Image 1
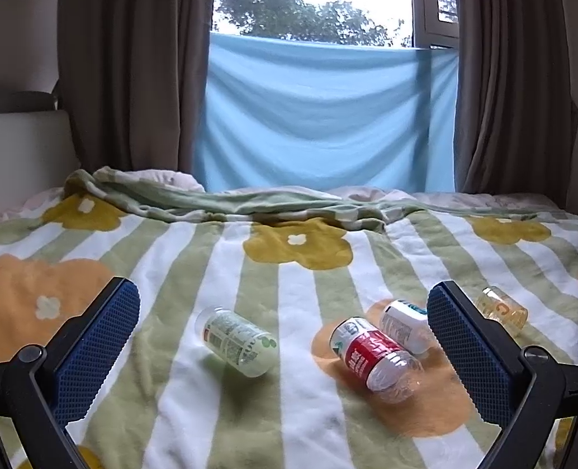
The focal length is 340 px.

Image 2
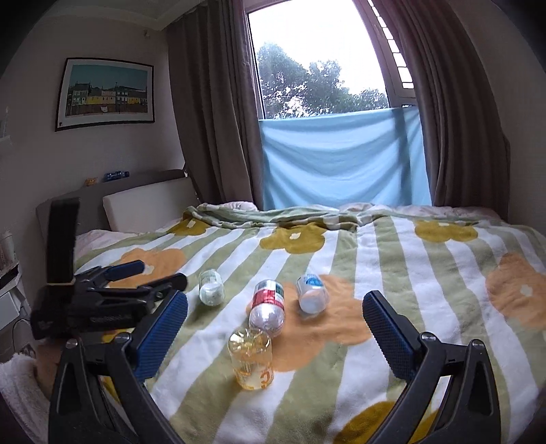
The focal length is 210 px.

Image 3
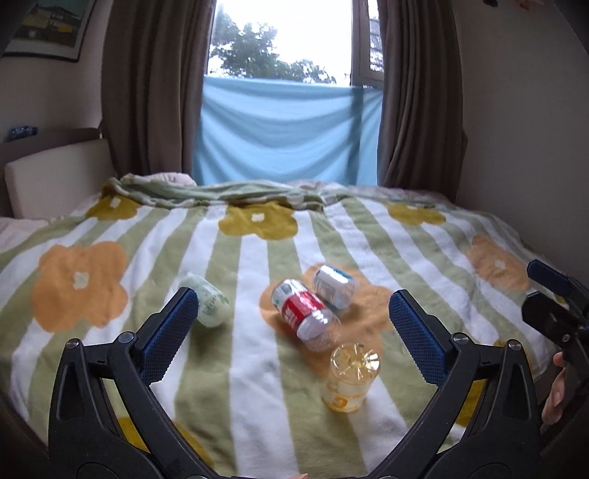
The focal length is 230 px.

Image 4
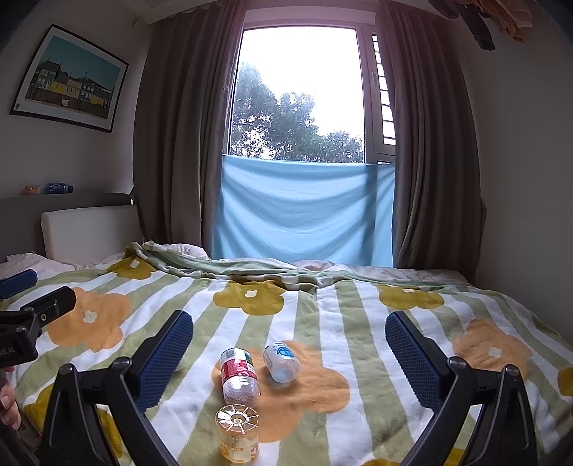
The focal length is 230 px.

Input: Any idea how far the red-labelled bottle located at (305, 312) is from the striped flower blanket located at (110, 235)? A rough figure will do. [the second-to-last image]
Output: 0.61 m
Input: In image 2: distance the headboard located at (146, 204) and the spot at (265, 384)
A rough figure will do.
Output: 1.13 m
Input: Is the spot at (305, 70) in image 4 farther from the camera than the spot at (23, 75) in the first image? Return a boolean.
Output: true
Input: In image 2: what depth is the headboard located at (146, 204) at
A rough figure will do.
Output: 1.04 m
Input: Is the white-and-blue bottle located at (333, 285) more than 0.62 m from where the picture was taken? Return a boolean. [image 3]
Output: false
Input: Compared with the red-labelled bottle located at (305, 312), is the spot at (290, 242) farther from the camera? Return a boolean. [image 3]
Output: true
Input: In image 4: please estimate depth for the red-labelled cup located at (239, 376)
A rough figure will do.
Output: 0.32 m
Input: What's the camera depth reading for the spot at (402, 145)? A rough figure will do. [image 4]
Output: 1.04 m
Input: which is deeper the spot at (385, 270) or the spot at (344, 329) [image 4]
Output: the spot at (385, 270)
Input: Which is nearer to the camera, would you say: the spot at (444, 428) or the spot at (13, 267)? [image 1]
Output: the spot at (444, 428)
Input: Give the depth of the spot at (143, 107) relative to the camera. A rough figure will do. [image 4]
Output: 1.14 m
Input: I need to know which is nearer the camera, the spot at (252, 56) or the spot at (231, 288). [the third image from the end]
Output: the spot at (231, 288)
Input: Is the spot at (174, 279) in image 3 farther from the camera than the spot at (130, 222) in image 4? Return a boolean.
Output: false
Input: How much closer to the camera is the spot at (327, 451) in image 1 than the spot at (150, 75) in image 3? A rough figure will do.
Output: 0.45 m
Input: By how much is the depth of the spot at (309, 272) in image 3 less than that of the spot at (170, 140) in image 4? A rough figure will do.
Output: 0.60 m
